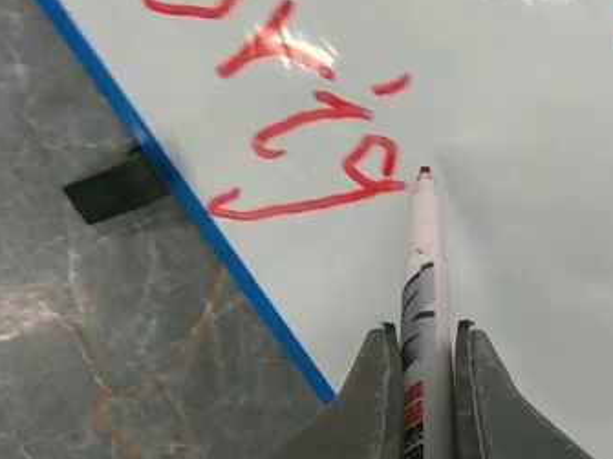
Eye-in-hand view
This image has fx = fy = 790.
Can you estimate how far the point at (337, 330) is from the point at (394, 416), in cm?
The distance is about 13.4 cm.
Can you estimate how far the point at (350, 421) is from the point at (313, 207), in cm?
The distance is about 12.4 cm.
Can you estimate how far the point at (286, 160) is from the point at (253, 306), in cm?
The distance is about 6.8 cm.
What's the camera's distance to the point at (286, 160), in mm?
Depth: 212 mm.
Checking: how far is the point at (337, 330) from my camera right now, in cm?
Depth: 23.2 cm.
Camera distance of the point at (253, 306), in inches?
The depth is 10.4 in.
